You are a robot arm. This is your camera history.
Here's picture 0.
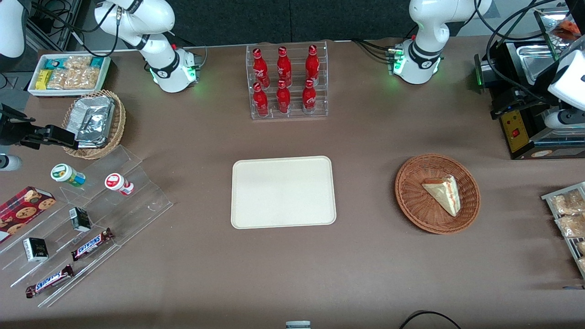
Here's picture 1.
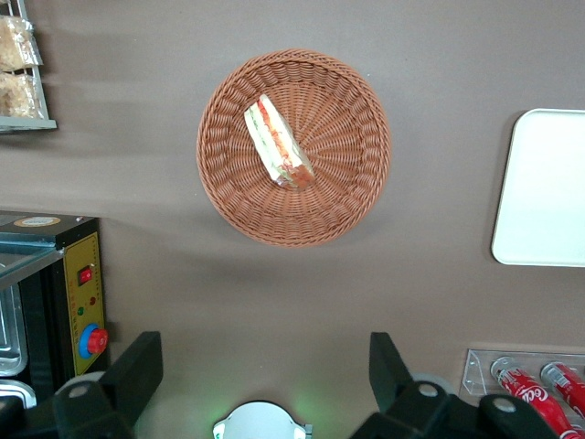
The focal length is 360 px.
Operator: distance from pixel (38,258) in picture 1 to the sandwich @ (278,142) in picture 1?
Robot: 35.6 cm
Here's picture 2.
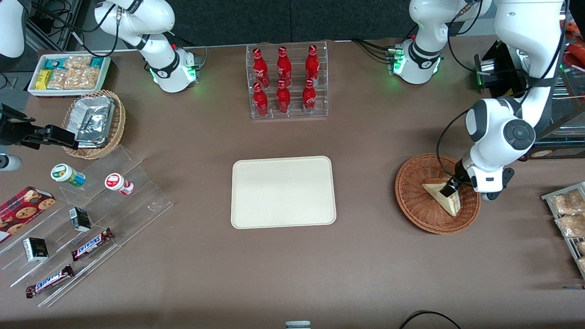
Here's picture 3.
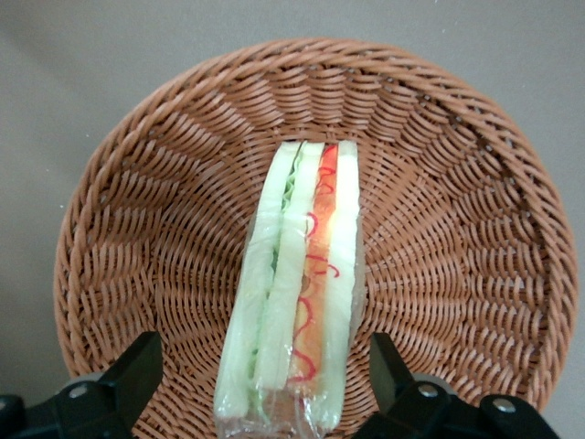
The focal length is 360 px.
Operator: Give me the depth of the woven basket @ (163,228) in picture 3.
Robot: 23.7 cm
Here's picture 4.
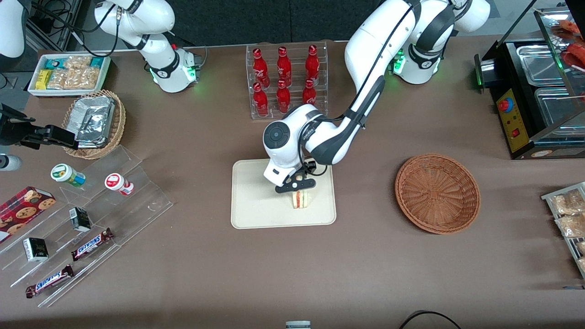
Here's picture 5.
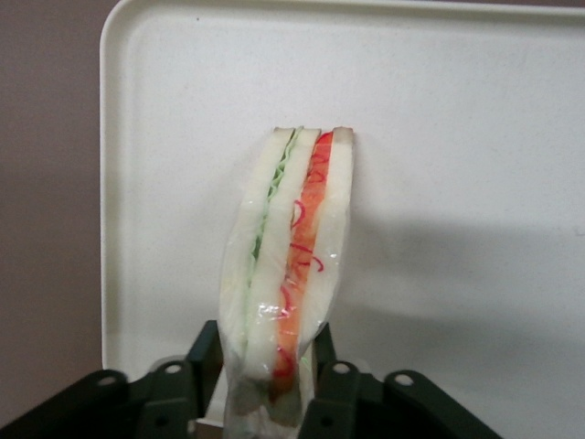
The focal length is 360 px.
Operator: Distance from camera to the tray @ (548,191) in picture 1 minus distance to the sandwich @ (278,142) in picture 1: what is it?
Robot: 11.8 cm
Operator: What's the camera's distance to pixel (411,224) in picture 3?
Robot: 23.2 cm
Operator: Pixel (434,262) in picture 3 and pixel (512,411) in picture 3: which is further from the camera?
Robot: pixel (434,262) in picture 3
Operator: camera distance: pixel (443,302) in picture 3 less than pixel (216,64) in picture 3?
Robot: no
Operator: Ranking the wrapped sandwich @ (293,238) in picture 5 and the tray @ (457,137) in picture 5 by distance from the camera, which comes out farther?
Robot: the tray
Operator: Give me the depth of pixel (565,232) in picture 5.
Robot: 19.9 cm
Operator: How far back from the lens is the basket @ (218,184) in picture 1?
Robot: 56.7 cm
